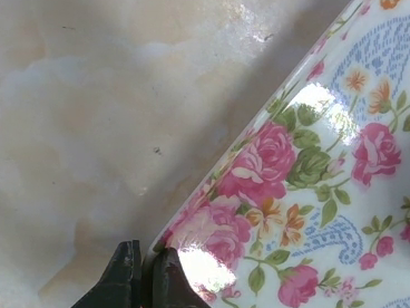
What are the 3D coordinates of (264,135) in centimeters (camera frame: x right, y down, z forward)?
(1.8, -0.5, 15.2)

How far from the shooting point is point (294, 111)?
154mm

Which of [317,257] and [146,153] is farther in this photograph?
[317,257]

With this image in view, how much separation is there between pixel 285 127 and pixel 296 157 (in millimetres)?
10

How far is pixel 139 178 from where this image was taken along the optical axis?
145 mm

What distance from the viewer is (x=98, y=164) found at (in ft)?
0.462

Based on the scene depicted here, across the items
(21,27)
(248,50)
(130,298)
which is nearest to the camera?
(130,298)

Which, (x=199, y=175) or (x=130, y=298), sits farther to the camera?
(x=199, y=175)

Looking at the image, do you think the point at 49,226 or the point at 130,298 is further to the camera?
the point at 49,226

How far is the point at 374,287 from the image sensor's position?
175mm

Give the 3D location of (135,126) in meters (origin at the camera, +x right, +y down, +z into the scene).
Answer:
(-0.021, -0.008, 0.142)

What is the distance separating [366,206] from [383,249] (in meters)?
0.018

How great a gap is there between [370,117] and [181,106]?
0.062 metres

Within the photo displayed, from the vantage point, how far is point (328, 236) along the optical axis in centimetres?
16.5

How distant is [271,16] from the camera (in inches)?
5.82

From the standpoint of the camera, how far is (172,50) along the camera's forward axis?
14.1cm

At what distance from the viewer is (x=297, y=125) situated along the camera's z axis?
155 mm

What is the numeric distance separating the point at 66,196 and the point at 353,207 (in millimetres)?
94

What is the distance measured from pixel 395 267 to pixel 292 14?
0.094 m

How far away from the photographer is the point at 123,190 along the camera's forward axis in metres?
0.144

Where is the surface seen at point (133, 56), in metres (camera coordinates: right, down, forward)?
(-0.021, -0.027, 0.138)

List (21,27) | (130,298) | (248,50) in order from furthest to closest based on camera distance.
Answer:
(248,50) → (21,27) → (130,298)

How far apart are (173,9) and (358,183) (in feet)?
0.268
